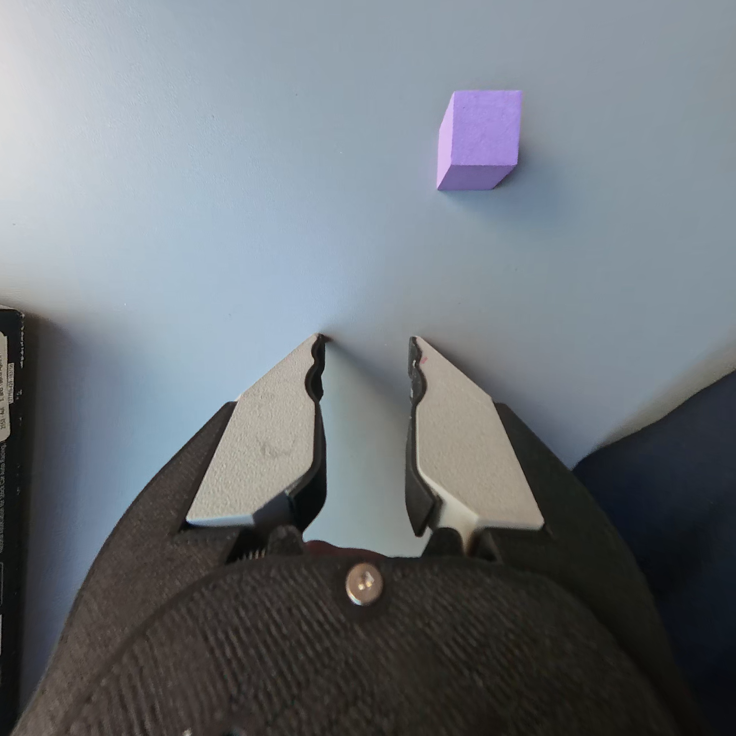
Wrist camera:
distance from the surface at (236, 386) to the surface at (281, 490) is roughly 0.104 m
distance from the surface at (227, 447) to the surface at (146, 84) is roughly 0.165 m
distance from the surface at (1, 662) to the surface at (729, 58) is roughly 0.470 m
